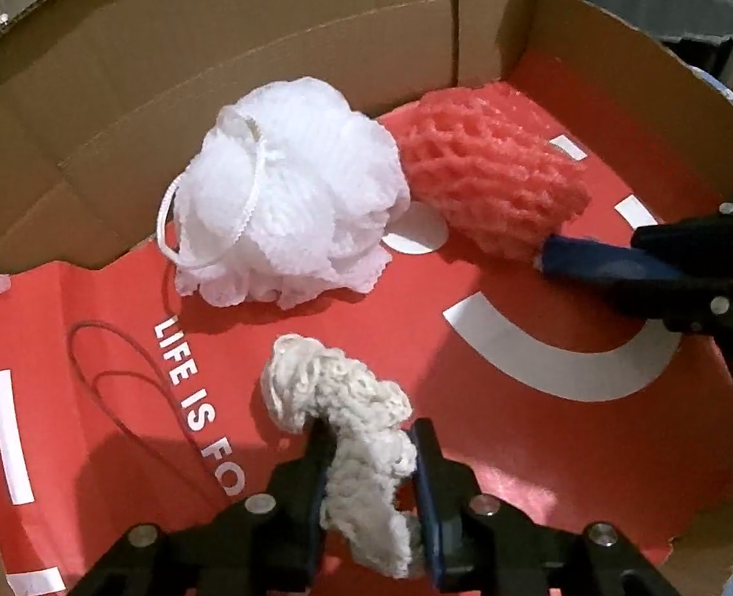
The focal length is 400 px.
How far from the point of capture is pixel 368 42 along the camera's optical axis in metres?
0.167

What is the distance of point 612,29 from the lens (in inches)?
5.92

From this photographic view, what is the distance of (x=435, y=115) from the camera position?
0.134 meters

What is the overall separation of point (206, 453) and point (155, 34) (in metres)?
0.166

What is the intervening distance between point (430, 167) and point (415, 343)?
0.066 metres

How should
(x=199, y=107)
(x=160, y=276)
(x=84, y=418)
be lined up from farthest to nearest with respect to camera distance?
(x=160, y=276), (x=199, y=107), (x=84, y=418)

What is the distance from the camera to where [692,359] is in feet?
0.438

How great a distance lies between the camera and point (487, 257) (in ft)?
0.537

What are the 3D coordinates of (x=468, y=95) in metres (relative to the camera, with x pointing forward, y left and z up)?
(0.134, -0.038, 0.078)

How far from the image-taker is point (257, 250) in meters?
0.117

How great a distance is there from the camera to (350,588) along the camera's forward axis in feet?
0.355

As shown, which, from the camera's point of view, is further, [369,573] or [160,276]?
[160,276]

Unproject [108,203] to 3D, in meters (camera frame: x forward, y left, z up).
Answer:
(0.157, 0.123, 0.048)

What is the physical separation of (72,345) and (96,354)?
0.043 feet

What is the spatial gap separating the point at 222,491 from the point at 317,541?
0.236ft

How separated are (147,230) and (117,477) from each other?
0.124m

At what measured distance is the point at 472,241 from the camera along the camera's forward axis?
6.61 inches

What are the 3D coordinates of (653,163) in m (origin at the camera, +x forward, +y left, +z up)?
(0.170, -0.160, 0.080)

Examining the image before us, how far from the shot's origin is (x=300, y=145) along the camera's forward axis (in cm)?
11.8

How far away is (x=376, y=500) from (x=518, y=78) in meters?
0.261

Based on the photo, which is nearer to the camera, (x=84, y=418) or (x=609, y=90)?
(x=84, y=418)

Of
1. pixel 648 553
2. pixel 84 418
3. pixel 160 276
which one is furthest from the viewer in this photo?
pixel 160 276

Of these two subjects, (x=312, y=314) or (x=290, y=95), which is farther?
(x=312, y=314)
